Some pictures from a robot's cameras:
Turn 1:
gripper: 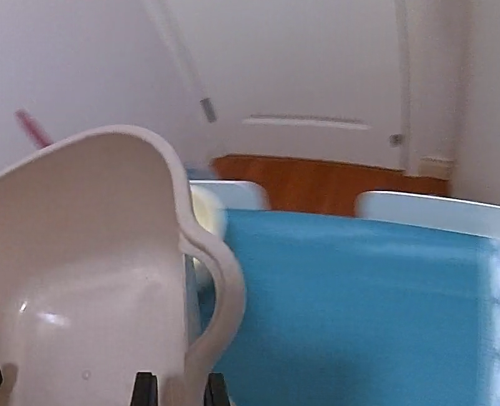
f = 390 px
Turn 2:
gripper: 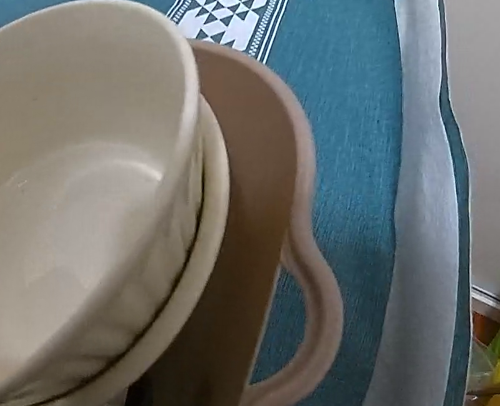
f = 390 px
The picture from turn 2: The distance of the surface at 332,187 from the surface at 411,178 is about 3 centimeters.
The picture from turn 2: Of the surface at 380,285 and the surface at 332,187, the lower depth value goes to the surface at 380,285.
